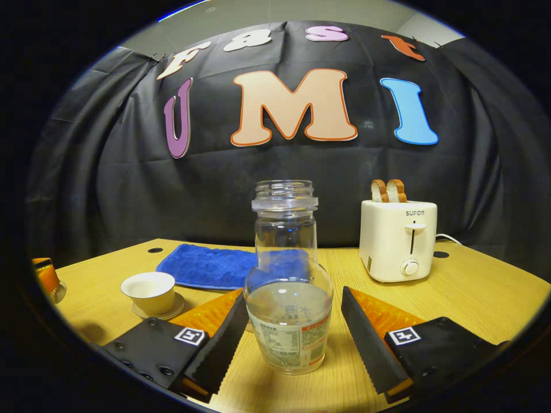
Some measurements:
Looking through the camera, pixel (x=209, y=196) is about 55.2 cm away.
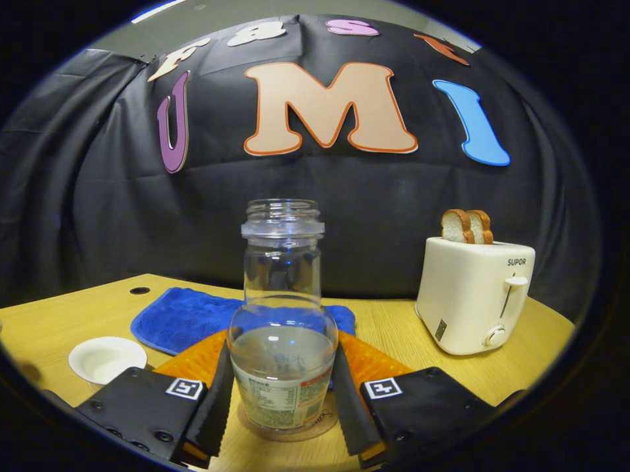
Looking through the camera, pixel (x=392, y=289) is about 40.8 cm away.
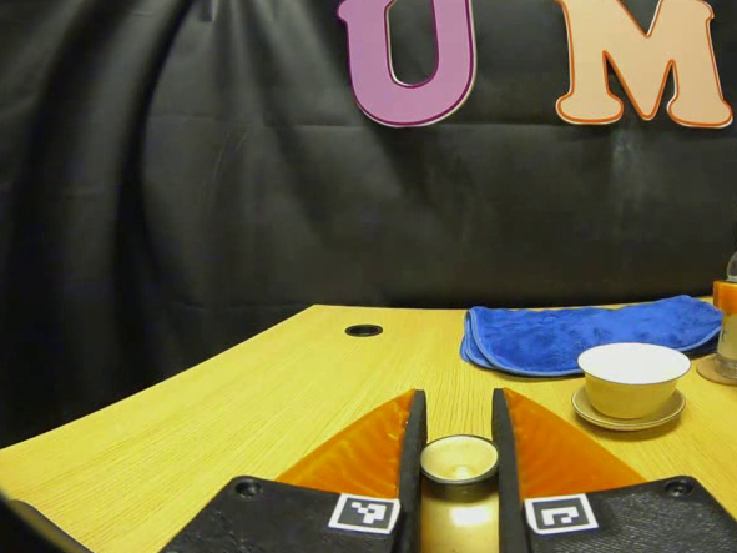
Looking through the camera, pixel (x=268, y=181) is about 66.2 cm away.
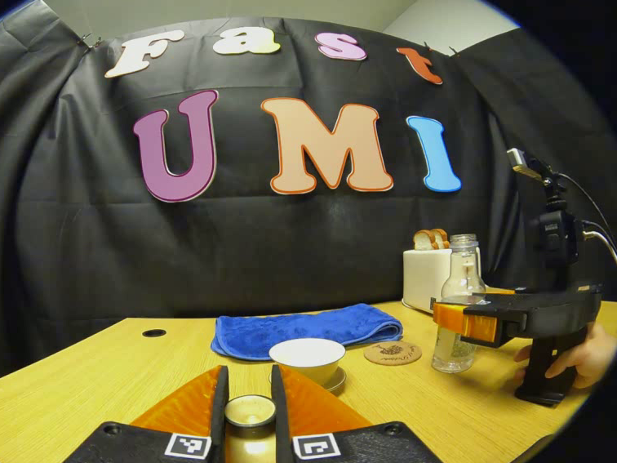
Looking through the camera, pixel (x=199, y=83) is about 61.4 cm away.
